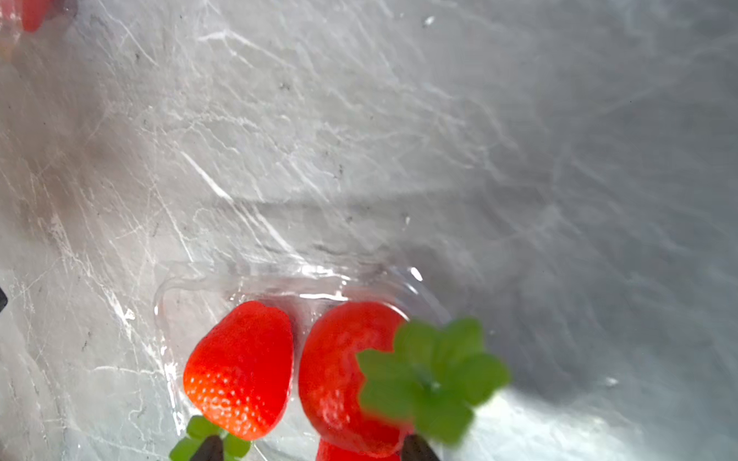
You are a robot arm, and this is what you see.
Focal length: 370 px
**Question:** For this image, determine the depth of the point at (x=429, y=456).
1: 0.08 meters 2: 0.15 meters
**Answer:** 1: 0.08 meters

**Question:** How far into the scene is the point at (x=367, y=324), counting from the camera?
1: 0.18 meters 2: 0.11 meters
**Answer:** 2: 0.11 meters

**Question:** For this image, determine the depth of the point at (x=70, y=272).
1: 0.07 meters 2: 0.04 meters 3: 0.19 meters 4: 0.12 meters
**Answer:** 3: 0.19 meters

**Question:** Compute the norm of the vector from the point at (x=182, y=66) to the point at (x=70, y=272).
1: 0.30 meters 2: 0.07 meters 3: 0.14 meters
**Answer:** 3: 0.14 meters

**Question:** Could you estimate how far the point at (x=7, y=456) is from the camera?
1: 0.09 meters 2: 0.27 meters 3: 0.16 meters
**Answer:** 2: 0.27 meters

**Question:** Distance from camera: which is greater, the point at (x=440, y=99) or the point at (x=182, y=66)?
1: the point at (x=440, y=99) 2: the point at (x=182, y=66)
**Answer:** 2: the point at (x=182, y=66)

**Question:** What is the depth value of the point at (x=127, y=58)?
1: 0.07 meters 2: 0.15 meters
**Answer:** 2: 0.15 meters

